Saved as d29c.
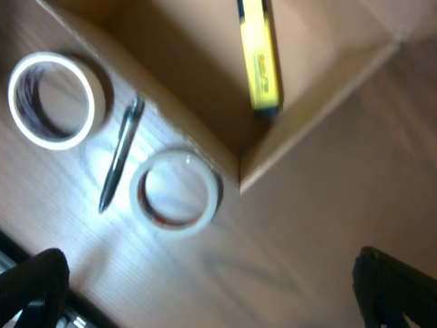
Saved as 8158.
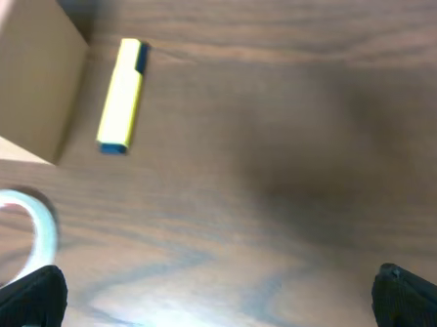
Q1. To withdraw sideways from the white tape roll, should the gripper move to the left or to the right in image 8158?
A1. right

